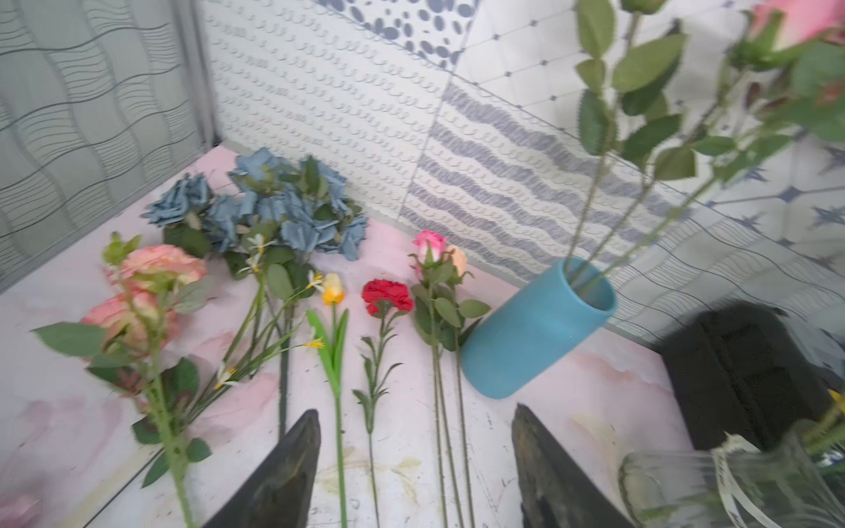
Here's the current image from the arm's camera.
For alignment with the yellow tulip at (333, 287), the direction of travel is left.
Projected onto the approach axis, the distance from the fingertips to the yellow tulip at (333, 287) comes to 0.29 m.
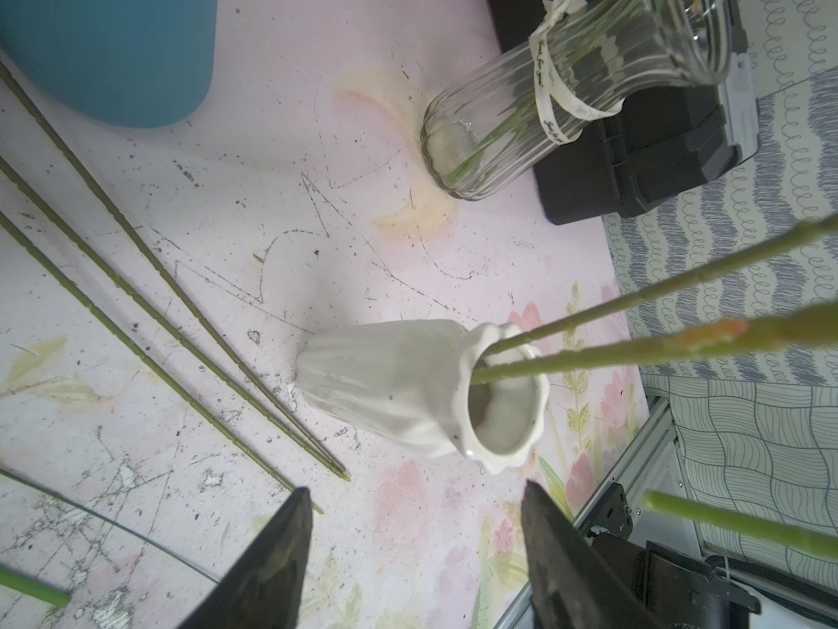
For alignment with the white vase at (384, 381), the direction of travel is left.
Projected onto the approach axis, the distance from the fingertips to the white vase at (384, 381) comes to 0.06 m.
